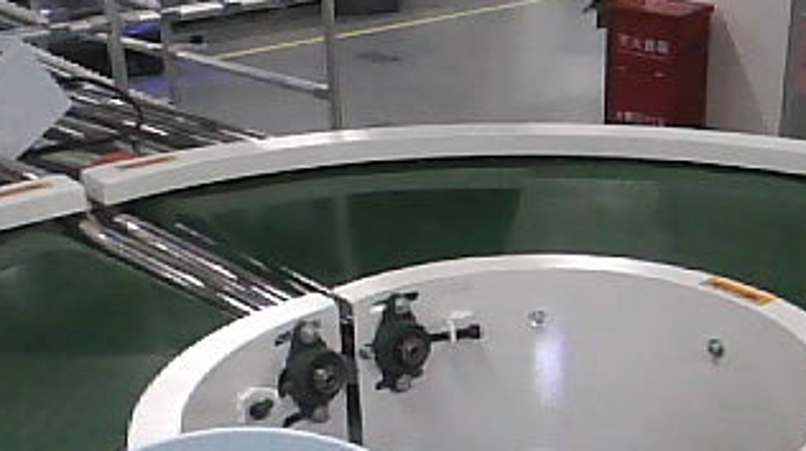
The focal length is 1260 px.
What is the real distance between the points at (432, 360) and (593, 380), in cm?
17.9
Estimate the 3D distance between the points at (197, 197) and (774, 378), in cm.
86.8
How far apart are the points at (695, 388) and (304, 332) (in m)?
0.41
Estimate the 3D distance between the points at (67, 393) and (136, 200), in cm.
56.3
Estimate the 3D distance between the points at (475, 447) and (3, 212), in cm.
66.6
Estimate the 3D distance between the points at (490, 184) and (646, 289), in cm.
54.4
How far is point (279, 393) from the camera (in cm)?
119.6
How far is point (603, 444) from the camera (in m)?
1.42
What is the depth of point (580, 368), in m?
1.38
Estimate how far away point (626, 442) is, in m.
1.41
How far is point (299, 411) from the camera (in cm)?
122.6
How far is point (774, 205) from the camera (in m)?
1.72
